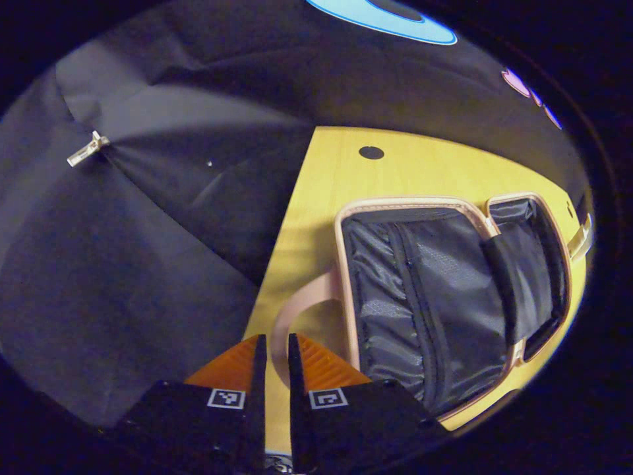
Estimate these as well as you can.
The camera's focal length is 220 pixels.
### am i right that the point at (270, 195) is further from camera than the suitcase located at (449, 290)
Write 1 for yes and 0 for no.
1

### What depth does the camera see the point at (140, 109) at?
22.1 cm

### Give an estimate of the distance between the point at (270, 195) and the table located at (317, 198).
22.2 cm

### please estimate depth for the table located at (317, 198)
33.2 cm

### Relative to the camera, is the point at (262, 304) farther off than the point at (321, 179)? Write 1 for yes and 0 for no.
0

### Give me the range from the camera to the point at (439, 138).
42.3 cm

